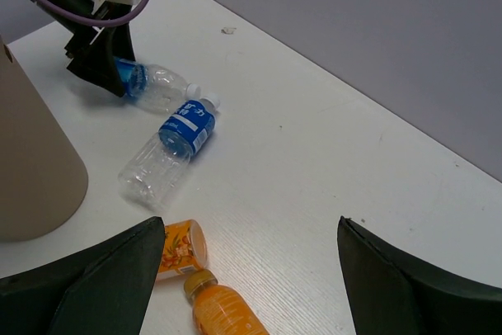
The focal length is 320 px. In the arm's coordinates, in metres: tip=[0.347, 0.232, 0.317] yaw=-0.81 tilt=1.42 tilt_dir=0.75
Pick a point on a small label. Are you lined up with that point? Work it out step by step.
Small label: pixel (191, 122)
Going straight down, the gripper lands at: (243, 315)
Offset right in the picture ≈ -0.087 m
Offset up in the picture ≈ 0.264 m
Picture right, in the arm's axes = (cos(yaw), sin(yaw)) = (cos(-0.81), sin(-0.81)) = (0.689, -0.724)
Picture up, in the arm's axes = (-sin(yaw), cos(yaw)) = (0.724, 0.689)
Move = offset right × picture right + offset up × picture up = -0.087 × (0.689, -0.724) + 0.264 × (0.724, 0.689) = (0.131, 0.245) m
New position = tip + move = (0.347, 0.232) + (0.131, 0.245) = (0.478, 0.477) m
Length of the move = √(0.131² + 0.245²) = 0.278 m
Lined up (within 0.02 m)? 0.278 ≥ 0.02, so no
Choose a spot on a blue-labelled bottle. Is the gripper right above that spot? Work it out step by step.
Blue-labelled bottle: pixel (149, 176)
Going straight down, the gripper lands at: (243, 315)
Offset right in the picture ≈ -0.151 m
Offset up in the picture ≈ 0.204 m
Picture right, in the arm's axes = (cos(yaw), sin(yaw)) = (cos(-0.81), sin(-0.81)) = (0.689, -0.724)
Picture up, in the arm's axes = (-sin(yaw), cos(yaw)) = (0.724, 0.689)
Move = offset right × picture right + offset up × picture up = -0.151 × (0.689, -0.724) + 0.204 × (0.724, 0.689) = (0.044, 0.250) m
New position = tip + move = (0.347, 0.232) + (0.044, 0.250) = (0.391, 0.482) m
Length of the move = √(0.044² + 0.250²) = 0.254 m
Lined up (within 0.02 m)? 0.254 ≥ 0.02, so no
